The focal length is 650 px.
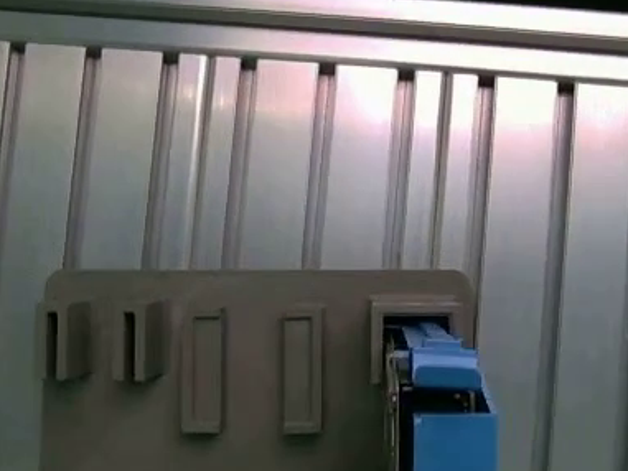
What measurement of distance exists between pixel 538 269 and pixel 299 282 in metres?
0.116

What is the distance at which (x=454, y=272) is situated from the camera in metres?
0.308

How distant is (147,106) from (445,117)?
0.149 meters

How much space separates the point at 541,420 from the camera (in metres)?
0.306

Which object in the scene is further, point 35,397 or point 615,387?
point 35,397

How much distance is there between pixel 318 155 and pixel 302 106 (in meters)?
0.026

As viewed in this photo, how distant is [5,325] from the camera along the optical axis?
1.111ft

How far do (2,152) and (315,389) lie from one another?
0.654 feet

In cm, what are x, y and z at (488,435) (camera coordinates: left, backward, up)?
(-4.3, -15.7, -4.9)

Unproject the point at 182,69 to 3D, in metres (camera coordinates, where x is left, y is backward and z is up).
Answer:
(0.065, -0.335, 0.083)

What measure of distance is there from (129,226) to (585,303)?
228 millimetres

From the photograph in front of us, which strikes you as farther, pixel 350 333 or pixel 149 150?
pixel 149 150

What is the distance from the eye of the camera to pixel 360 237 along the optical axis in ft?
1.050

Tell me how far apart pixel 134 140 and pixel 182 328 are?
0.319 feet

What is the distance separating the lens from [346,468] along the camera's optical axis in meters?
0.308

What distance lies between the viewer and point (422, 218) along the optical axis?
317mm

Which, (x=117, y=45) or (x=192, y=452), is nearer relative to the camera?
(x=192, y=452)

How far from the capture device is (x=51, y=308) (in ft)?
1.007

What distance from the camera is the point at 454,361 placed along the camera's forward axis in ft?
0.511

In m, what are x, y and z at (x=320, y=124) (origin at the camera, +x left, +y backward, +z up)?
(-0.004, -0.330, 0.056)

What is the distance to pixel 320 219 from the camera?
32.4 cm
